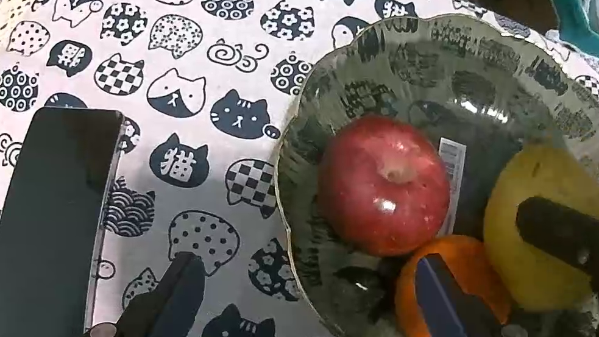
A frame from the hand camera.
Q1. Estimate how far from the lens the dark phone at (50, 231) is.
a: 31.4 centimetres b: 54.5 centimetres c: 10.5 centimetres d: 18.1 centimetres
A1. d: 18.1 centimetres

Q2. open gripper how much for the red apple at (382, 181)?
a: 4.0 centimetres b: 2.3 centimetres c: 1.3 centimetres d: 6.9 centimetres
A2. d: 6.9 centimetres

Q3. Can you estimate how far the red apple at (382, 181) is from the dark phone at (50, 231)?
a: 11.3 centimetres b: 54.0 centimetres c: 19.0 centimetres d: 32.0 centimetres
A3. c: 19.0 centimetres

